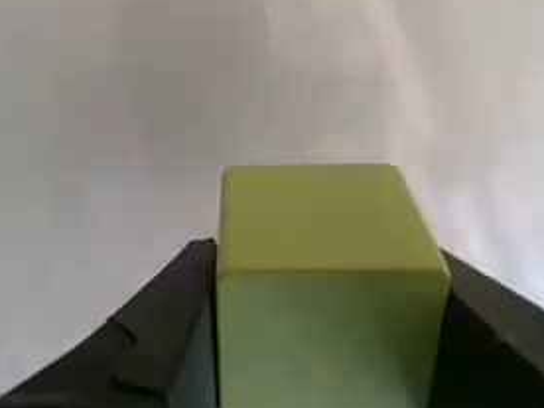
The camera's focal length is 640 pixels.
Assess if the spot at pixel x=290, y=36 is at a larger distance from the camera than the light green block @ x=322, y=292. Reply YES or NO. YES
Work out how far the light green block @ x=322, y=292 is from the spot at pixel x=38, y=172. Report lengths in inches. 5.1 in
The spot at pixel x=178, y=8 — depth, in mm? 180 mm
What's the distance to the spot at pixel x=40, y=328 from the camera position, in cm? 19.9 cm
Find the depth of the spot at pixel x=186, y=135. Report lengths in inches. 7.4 in
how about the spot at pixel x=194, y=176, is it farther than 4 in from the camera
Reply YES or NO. YES
